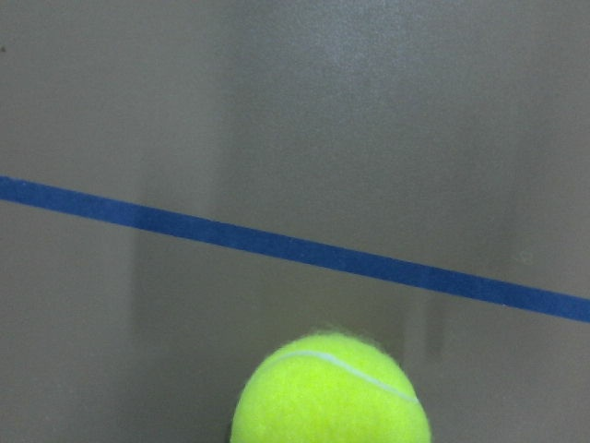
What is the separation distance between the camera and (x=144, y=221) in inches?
7.15

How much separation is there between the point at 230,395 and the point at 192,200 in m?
0.086

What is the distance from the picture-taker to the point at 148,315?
183 millimetres

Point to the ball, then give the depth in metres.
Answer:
(329, 392), 0.130 metres

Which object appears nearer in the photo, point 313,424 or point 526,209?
point 313,424

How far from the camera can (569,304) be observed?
18.6 centimetres

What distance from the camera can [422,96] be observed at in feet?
0.597

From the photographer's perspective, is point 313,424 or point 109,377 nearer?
point 313,424

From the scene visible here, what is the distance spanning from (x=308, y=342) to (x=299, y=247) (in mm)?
45

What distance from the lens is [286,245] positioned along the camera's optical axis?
0.600 ft

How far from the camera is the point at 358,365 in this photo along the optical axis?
5.41 inches

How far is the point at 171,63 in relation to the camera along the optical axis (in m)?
0.180

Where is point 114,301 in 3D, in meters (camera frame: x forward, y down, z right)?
(0.182, 0.035, -0.077)

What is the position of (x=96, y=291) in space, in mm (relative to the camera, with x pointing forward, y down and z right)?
(182, 31, -85)

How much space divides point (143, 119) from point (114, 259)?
0.200 ft

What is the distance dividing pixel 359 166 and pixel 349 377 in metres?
0.088

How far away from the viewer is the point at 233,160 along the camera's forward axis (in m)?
0.181
